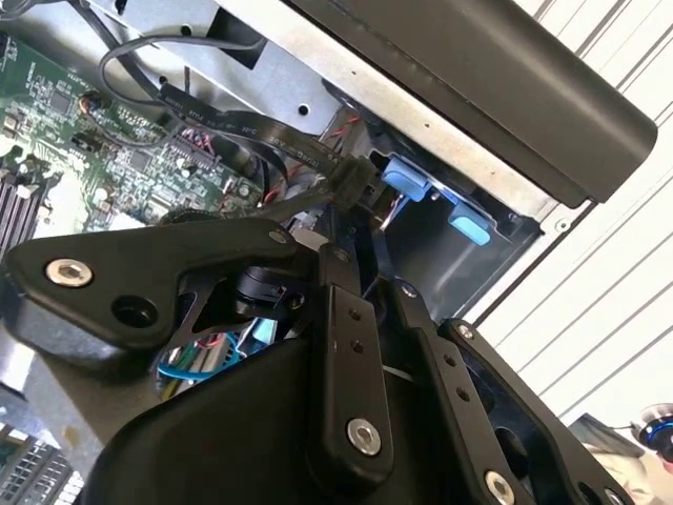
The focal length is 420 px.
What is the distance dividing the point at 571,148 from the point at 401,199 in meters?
0.061

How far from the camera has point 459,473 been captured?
68mm

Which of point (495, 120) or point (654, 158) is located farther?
point (654, 158)

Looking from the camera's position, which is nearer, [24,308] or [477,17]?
[24,308]

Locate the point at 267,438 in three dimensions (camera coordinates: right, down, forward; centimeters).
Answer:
(-1.1, 3.0, 6.6)

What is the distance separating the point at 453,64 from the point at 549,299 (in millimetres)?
287

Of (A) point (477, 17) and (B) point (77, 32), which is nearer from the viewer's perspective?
(A) point (477, 17)

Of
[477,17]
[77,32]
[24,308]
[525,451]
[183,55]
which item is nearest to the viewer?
[24,308]

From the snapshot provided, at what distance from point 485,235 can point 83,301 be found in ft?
0.435

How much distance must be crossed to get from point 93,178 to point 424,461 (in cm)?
30.7

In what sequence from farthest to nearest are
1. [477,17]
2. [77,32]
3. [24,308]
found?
[77,32], [477,17], [24,308]

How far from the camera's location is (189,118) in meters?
0.150

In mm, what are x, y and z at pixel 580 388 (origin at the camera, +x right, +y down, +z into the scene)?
(237, 133, 397)

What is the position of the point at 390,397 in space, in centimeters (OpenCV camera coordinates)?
(1.2, 3.1, 8.7)

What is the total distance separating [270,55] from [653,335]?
1.300ft

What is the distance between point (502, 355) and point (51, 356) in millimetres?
376

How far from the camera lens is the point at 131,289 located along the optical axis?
72mm

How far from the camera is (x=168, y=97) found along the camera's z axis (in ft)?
0.504

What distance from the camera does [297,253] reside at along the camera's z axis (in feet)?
0.370

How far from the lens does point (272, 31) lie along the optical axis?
0.398 feet

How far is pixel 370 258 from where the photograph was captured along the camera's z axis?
13.7 centimetres

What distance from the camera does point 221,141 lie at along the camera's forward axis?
28.6 cm

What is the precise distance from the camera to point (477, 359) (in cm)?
10.9
